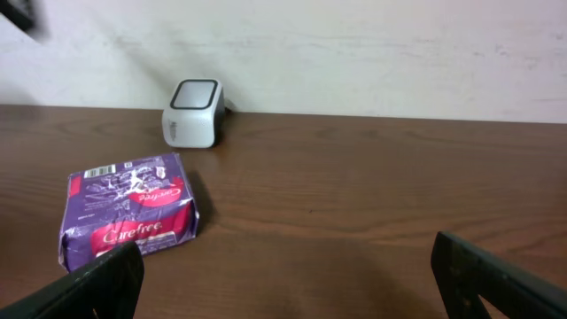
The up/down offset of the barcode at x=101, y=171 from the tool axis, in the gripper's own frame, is 80mm down.
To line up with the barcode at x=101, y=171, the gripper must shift left.
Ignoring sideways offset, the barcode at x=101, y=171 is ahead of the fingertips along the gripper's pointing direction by 221mm.
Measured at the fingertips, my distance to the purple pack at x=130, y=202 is 239mm.
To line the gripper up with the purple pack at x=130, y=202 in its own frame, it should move 150mm left and 86mm down.
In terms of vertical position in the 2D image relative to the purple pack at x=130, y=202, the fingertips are further down.
